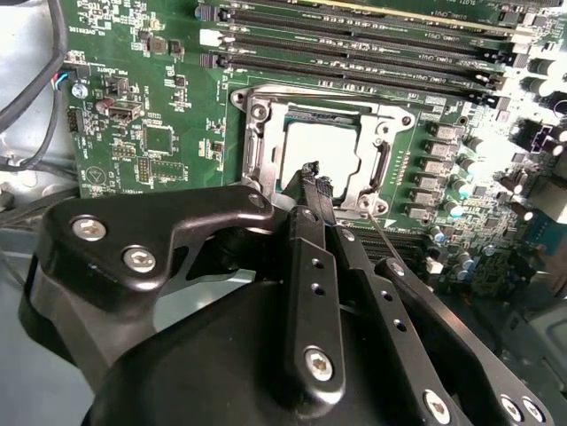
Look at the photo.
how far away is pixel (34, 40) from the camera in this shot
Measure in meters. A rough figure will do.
0.19 meters.
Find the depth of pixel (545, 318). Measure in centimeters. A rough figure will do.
20 centimeters.
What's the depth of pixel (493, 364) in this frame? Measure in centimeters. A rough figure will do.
9 centimeters.
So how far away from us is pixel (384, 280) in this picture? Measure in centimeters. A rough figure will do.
10 centimeters.
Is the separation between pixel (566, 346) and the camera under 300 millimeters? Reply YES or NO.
YES.
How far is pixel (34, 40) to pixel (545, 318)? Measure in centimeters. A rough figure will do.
33 centimeters.
